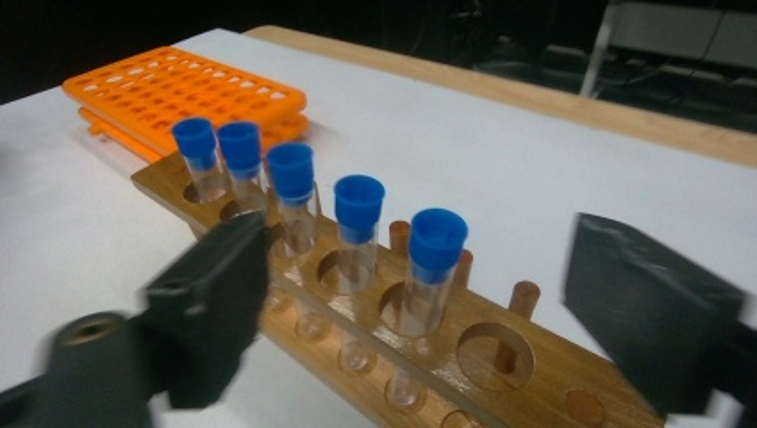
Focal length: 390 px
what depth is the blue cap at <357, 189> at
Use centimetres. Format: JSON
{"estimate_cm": 12.8}
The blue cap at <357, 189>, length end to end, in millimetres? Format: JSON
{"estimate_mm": 23}
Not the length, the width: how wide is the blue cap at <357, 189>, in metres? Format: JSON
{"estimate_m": 0.013}
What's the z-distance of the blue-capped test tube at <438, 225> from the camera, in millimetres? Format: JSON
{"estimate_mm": 115}
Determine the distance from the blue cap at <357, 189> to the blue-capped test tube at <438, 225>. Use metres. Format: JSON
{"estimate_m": 0.030}
